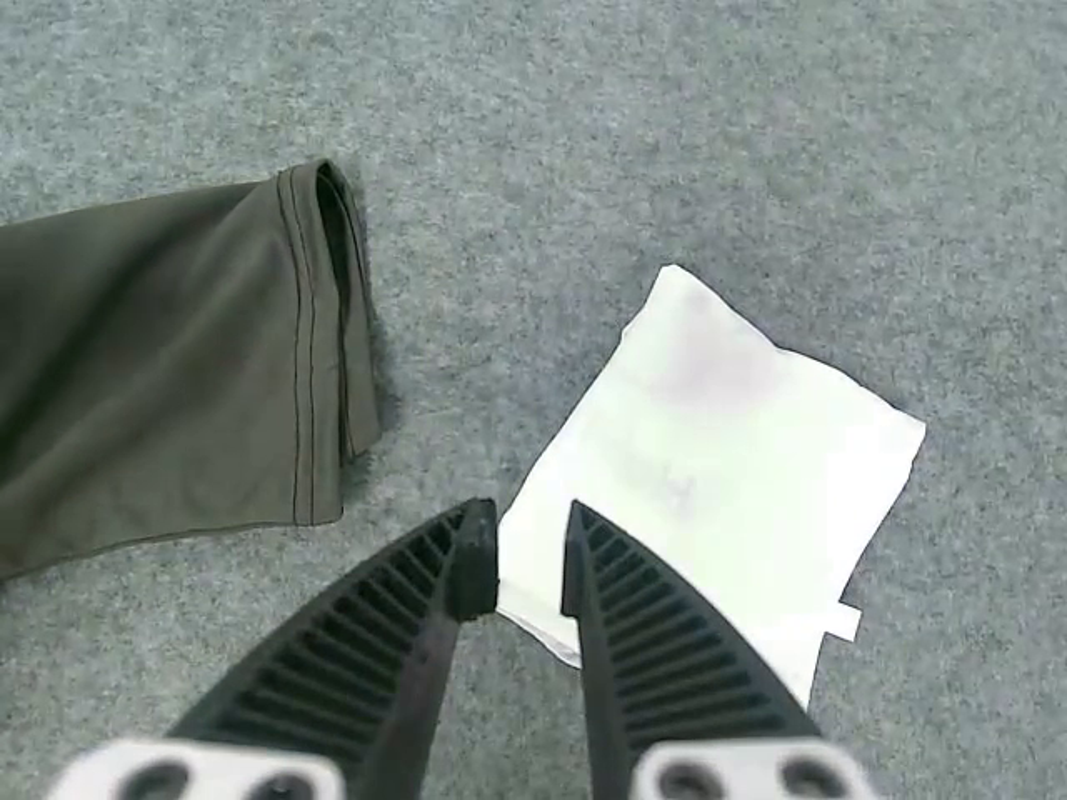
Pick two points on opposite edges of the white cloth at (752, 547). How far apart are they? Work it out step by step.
True size: about 15.0 cm
Edges: (563, 426), (858, 615)
Size in the image = sqrt((858 - 563)^2 + (615 - 426)^2) = 350 px
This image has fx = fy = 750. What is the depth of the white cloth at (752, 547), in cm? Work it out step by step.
Distance from the camera = focal length * true size / size in the image = 750 * 15.0 / 350 = 32.1 cm
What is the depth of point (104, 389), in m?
0.30
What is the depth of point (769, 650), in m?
0.32
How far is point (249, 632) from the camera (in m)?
0.31
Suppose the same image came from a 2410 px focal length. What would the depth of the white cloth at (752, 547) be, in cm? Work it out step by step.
Distance from the camera = focal length * true size / size in the image = 2410 * 15.0 / 350 = 103.3 cm
